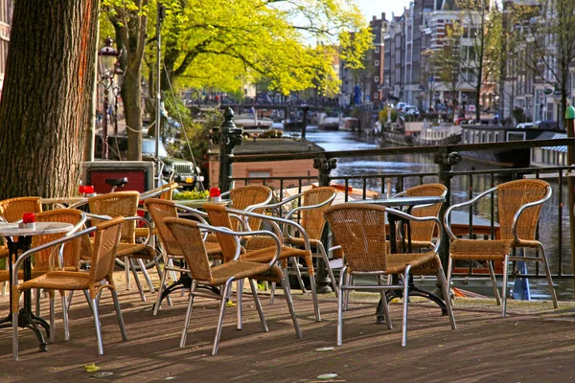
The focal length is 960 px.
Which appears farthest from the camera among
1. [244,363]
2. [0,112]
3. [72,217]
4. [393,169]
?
[393,169]

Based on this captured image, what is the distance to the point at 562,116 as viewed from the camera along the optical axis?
5406cm

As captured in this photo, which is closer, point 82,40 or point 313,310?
point 313,310

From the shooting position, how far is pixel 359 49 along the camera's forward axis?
29438 millimetres

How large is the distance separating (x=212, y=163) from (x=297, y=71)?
369 centimetres

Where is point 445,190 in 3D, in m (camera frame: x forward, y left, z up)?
(6.99, -1.15, 0.01)

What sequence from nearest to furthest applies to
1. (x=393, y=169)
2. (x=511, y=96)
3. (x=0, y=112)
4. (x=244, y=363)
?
(x=244, y=363)
(x=0, y=112)
(x=393, y=169)
(x=511, y=96)

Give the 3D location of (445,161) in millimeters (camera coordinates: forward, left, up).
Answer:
(7398, -1215, 233)

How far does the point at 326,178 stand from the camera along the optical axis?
8.15 meters

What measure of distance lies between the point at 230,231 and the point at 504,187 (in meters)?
2.46

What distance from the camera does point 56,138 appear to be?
828cm

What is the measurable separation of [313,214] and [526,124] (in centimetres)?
5954

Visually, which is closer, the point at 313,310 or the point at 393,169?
the point at 313,310

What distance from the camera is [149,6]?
21.9 m

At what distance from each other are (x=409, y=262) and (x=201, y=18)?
18528 mm

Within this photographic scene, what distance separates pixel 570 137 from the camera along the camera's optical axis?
277 inches

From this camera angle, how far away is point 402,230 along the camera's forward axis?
22.4 feet

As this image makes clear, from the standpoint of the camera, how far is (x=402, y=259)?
6125 mm

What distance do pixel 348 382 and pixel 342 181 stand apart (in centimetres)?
3545

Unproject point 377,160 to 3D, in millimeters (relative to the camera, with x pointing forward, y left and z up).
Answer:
(62281, -5816, 2022)

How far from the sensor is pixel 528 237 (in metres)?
7.12

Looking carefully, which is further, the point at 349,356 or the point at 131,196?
the point at 131,196

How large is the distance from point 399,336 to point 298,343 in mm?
638
